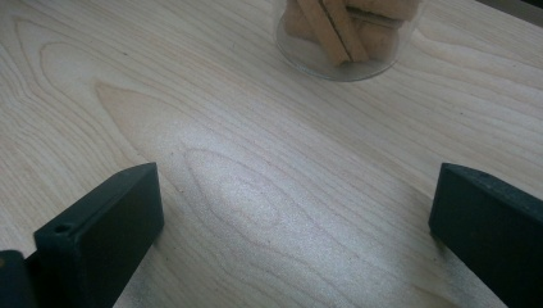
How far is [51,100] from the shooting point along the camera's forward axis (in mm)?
131

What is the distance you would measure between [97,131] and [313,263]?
4.19 inches

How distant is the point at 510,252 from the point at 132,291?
4.15 inches

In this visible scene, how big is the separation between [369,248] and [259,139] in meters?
0.061

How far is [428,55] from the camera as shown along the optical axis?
0.466 ft

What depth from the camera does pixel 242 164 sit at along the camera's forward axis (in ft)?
0.377

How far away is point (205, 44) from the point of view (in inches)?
5.77

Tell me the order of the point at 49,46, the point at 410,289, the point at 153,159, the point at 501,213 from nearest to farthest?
the point at 501,213, the point at 410,289, the point at 153,159, the point at 49,46

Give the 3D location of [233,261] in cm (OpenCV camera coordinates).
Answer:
(-1.3, 3.8, 9.8)

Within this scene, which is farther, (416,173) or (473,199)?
(416,173)

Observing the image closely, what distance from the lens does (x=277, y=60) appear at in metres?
0.141

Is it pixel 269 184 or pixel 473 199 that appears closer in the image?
pixel 473 199

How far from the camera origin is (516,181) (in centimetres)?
11.1

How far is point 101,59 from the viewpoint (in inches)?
5.61

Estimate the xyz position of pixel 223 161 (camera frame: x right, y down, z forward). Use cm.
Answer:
(-2.0, 0.3, 11.6)

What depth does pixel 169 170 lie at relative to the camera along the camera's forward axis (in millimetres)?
114

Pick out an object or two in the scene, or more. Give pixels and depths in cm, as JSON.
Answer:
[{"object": "jar", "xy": [348, 32], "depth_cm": 11.2}]
